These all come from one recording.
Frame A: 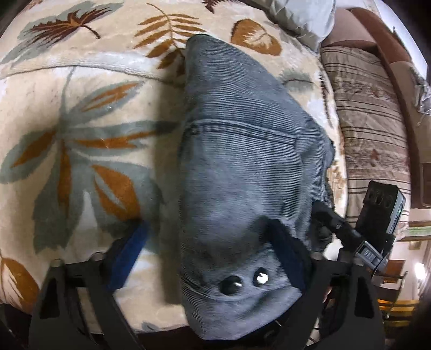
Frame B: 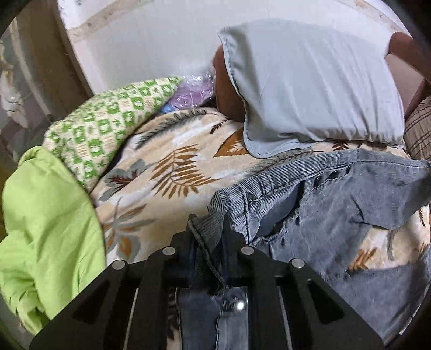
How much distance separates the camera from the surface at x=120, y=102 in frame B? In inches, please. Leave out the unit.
14.9

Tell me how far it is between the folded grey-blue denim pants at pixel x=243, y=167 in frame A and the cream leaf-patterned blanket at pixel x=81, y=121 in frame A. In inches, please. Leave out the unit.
4.8

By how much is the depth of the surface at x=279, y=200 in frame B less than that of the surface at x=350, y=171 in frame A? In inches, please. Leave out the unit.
8.5

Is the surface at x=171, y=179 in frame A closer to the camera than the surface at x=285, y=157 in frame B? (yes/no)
yes

